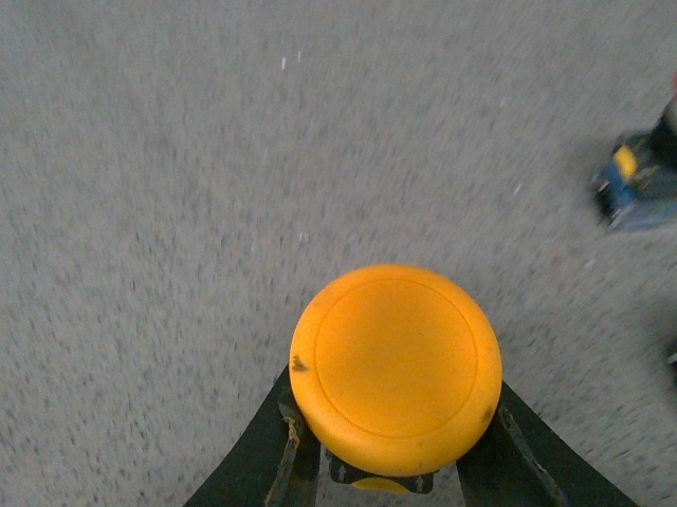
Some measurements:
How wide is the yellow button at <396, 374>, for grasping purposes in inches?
1.4

